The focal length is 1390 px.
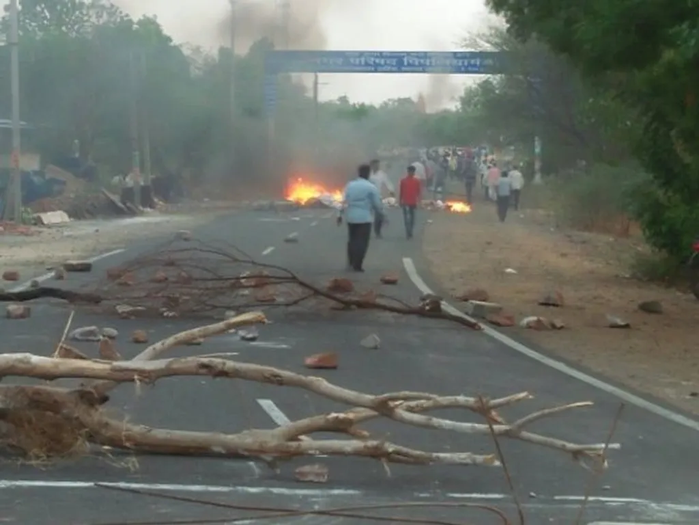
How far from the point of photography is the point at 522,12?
1983cm

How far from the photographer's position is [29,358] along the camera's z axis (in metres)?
7.73

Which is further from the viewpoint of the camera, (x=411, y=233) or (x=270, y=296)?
(x=411, y=233)

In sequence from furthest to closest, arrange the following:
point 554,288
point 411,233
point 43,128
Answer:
point 43,128
point 411,233
point 554,288

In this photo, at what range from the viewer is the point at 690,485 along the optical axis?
7.99m

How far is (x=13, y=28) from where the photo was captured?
36969 millimetres

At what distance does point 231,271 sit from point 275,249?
33.3 feet

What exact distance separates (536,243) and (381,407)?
2627 centimetres

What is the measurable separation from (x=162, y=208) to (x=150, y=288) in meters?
39.9

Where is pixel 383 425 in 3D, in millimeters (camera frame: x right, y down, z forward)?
(227, 1094, 9367)

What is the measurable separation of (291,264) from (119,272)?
24.2ft

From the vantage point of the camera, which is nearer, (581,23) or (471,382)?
(471,382)

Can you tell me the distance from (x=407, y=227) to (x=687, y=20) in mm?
18011

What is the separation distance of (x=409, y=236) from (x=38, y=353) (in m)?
20.6

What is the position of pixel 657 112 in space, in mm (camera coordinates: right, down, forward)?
(3923, -1911, 17781)

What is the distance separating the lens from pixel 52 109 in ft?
213

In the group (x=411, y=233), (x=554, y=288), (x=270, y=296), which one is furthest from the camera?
(x=411, y=233)

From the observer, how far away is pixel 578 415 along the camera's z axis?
10258mm

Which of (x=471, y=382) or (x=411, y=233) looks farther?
(x=411, y=233)

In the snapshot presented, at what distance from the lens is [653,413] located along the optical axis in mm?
10617

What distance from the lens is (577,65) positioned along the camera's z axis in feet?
61.8

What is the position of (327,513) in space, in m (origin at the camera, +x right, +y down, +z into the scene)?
(-0.09, 1.07, 5.96)

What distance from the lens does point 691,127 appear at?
16109 mm
